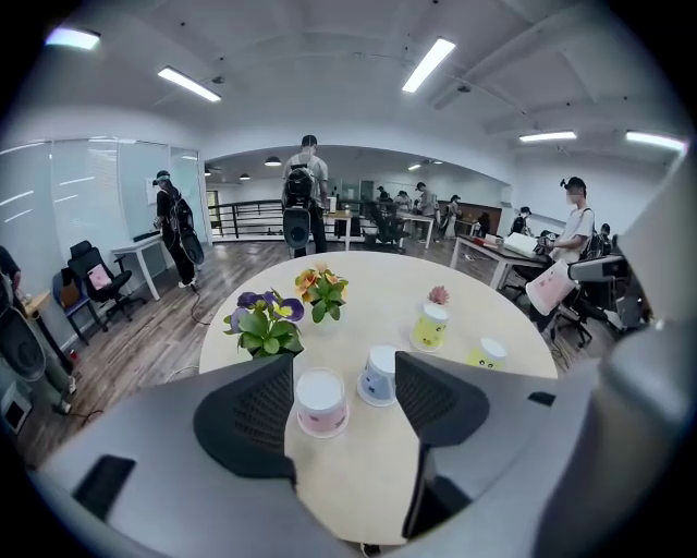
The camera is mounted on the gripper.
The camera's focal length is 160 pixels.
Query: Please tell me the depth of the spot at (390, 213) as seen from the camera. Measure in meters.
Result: about 3.471 m
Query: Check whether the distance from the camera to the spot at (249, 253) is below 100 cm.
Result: no
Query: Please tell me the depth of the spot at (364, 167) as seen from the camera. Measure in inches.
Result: about 158.7 in
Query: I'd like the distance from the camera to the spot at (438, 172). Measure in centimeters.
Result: about 396.7 cm
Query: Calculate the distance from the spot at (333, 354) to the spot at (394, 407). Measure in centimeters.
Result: about 14.1 cm
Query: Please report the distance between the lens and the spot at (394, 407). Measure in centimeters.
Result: about 20.5 cm
